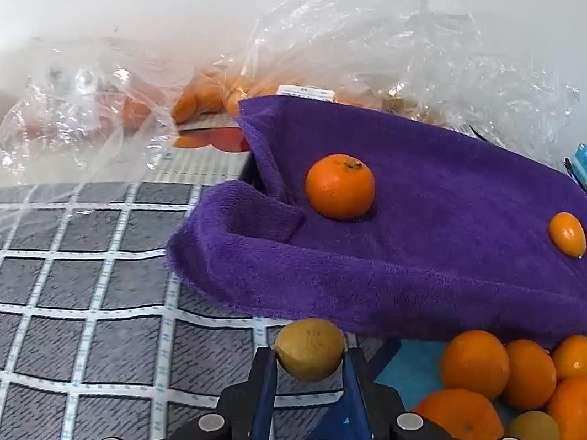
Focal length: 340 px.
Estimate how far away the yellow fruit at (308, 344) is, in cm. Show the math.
Actual size ≈ 2.2 cm
Opposite edges: (297, 321), (325, 378)
Size in pixels = √((325 - 297)² + (378 - 321)²) = 64 px
Depth = focal length · actual size / size in pixels = 340 · 2.2 / 64 = 11.7 cm
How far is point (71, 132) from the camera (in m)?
0.199
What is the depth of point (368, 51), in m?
0.319
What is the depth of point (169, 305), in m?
0.147
